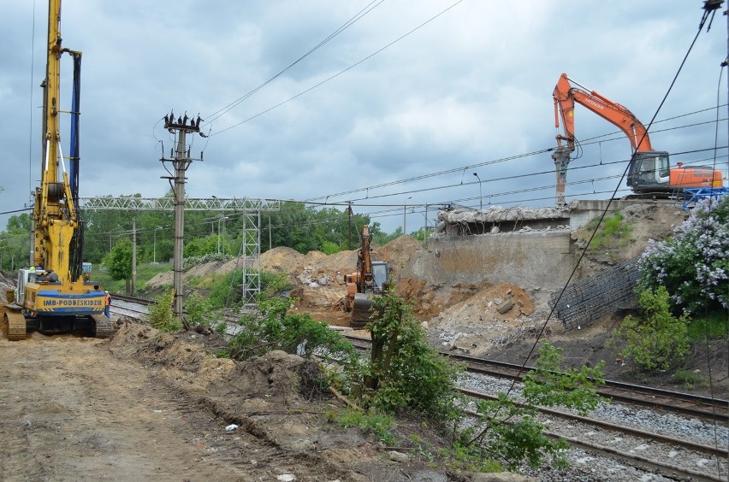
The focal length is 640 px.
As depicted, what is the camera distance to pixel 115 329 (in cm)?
2334

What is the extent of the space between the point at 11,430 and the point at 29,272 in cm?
1568

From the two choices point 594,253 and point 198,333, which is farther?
point 594,253

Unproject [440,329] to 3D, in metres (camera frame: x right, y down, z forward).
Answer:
(3.12, 3.65, 26.58)

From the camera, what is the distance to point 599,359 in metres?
18.4

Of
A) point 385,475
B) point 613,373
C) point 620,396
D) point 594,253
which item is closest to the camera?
point 385,475

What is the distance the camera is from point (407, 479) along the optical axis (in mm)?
7102

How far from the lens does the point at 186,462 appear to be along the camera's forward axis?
25.3ft

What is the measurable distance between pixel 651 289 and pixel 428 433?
13.3 metres

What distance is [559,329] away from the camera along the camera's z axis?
885 inches

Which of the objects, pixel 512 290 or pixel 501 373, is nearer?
pixel 501 373

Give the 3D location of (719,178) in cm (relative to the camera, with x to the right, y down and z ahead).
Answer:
(1410, -250, 2561)

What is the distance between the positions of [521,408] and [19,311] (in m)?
19.4

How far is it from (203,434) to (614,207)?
21758mm

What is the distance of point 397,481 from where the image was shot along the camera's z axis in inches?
276

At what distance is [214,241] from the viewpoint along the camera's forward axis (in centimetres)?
7850

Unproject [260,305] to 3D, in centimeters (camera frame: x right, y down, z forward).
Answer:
(-229, 142, 1417)

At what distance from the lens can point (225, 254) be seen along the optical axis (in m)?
71.0

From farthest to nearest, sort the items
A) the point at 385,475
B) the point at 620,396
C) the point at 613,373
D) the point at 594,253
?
the point at 594,253 > the point at 613,373 > the point at 620,396 > the point at 385,475

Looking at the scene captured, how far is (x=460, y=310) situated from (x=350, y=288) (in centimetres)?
725

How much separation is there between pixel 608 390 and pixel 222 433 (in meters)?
9.57

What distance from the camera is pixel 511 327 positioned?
950 inches

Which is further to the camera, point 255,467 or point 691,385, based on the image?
point 691,385
